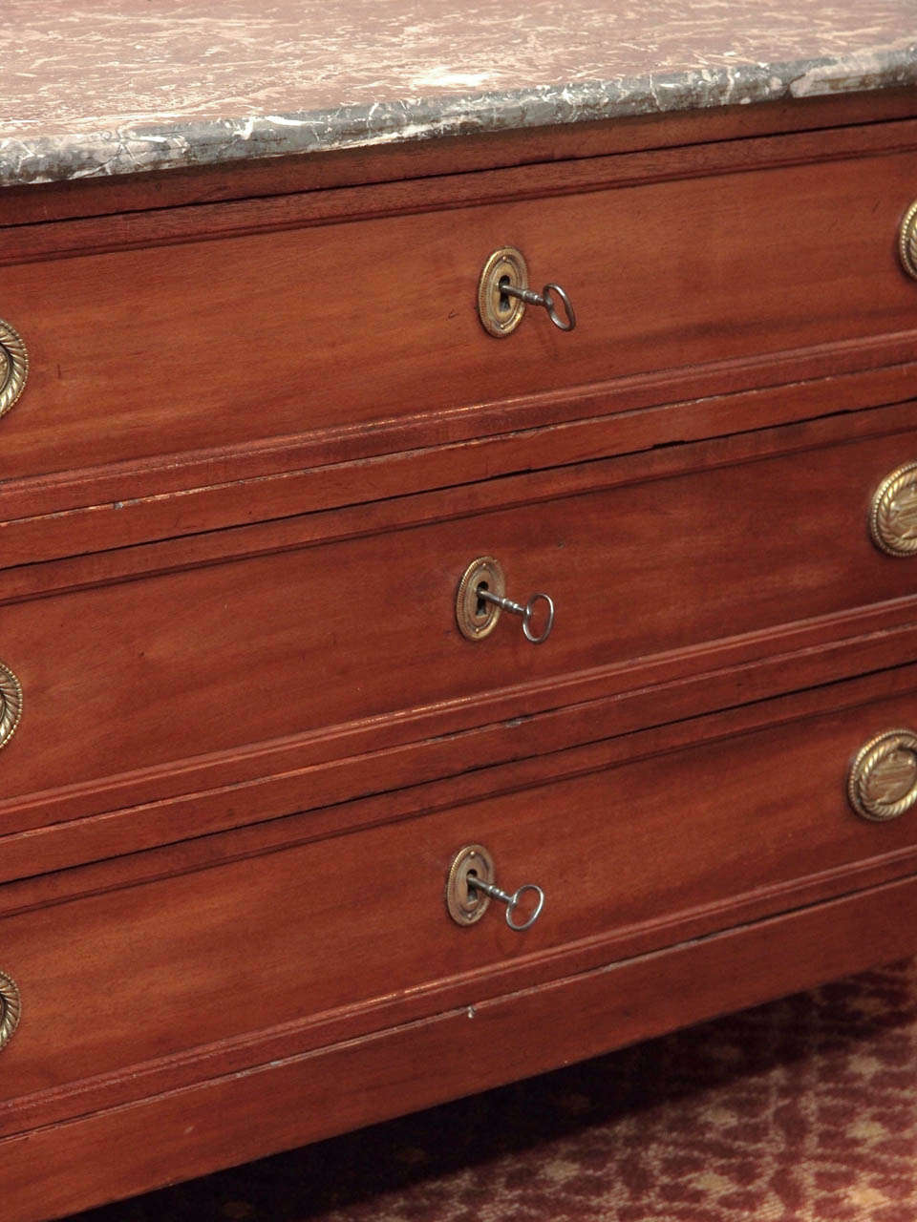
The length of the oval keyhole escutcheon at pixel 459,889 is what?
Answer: 0.05 m
